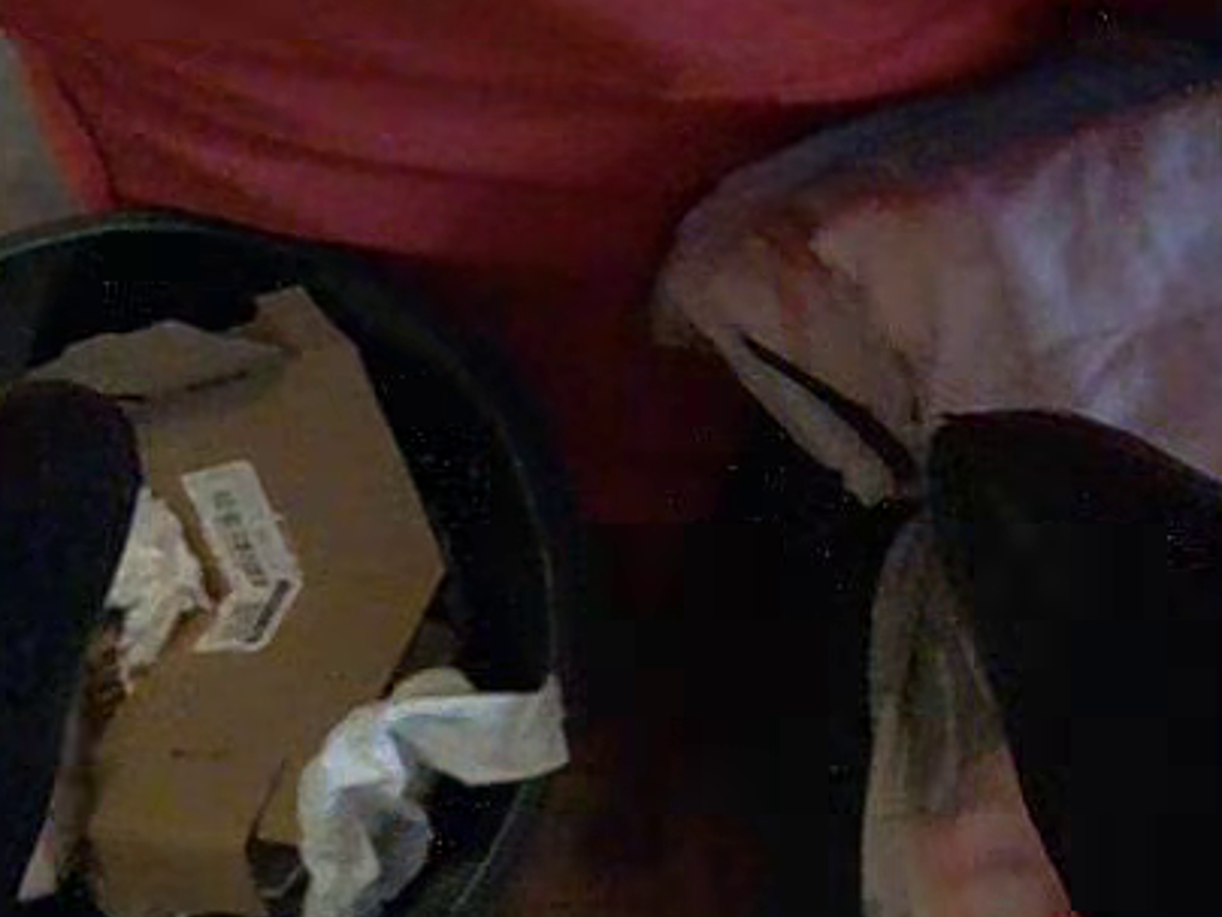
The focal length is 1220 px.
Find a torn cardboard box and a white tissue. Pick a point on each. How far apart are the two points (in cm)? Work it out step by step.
Torn cardboard box: pixel (270, 455), depth ≈ 48.2 cm
White tissue: pixel (358, 809), depth ≈ 35.3 cm
Difference in the image plane ≈ 10.5 cm
Depth difference = 48.2 - 35.3 = 12.9 cm
Straight-line distance = √(difference in the image plane² + depth difference²) = √(10.5² + 12.9²) = 16.6 cm
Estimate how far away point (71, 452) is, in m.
0.088
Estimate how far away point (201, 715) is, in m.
0.464
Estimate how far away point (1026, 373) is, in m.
0.292
